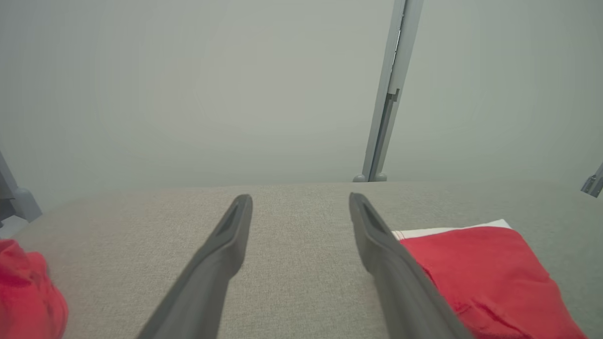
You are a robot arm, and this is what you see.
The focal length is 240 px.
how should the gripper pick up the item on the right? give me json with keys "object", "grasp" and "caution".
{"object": "red cloth on the right", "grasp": "pinch a folded edge between the two fingers and lift slowly", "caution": "it's soft, so avoid dragging it or it may unfold"}
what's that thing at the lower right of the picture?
it's a piece of red fabric that looks folded, with a bit of white showing along its far edge.
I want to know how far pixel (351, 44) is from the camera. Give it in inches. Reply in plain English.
24.0 inches or so.
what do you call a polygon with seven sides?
it's called a heptagon.
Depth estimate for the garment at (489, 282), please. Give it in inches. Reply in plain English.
The garment at (489, 282) sits about 7.4 inches away.
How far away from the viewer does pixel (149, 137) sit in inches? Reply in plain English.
The depth is 24.7 inches.
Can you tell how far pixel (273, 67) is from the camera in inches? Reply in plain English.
I'd estimate 23.8 inches.
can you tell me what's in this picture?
two gripper fingers reach out over a greyish surface with red cloth on both sides, and there's a pale wall and metal posts behind.
